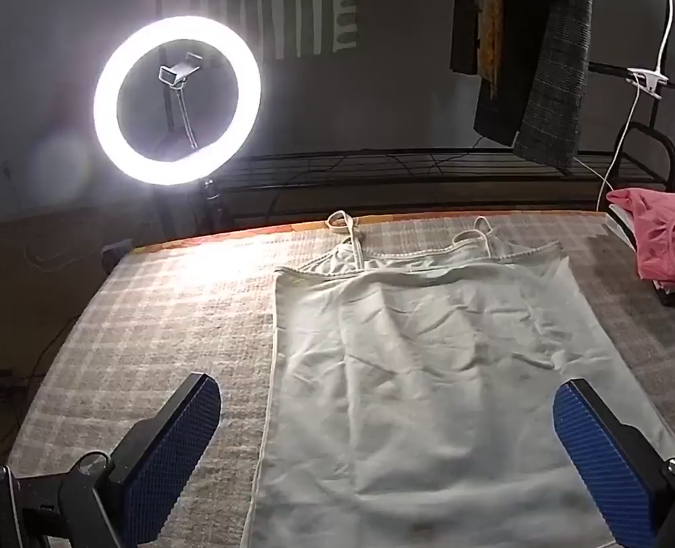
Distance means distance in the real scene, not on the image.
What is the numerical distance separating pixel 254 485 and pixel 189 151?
0.488m

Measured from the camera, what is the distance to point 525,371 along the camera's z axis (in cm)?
34.7

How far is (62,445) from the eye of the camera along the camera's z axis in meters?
0.333

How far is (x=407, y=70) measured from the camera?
4.576ft

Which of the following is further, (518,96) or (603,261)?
(518,96)

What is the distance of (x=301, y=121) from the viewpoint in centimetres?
153.1

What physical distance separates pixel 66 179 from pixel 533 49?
5.838 ft

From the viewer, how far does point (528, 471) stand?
0.265m

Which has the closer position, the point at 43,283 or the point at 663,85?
the point at 663,85

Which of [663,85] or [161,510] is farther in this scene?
[663,85]

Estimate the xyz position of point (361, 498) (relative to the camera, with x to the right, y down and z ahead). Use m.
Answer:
(0.014, 0.171, 0.275)

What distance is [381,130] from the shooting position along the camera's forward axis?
154.3 centimetres

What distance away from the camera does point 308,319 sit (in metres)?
0.453

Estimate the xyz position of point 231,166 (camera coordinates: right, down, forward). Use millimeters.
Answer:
(-330, -328, 1188)

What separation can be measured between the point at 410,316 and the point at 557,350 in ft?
0.537

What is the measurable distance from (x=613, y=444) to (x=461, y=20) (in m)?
1.090

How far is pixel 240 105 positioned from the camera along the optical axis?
0.576 meters

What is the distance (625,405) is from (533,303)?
16.7 cm

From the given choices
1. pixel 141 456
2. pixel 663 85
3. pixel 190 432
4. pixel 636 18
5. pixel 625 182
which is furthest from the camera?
pixel 636 18

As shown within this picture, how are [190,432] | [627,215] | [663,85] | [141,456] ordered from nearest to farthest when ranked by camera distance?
[141,456], [190,432], [627,215], [663,85]

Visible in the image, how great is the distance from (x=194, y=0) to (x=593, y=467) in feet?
3.586

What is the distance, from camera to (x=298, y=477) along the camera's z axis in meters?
0.296

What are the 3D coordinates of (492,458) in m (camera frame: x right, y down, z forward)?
(0.120, 0.149, 0.282)
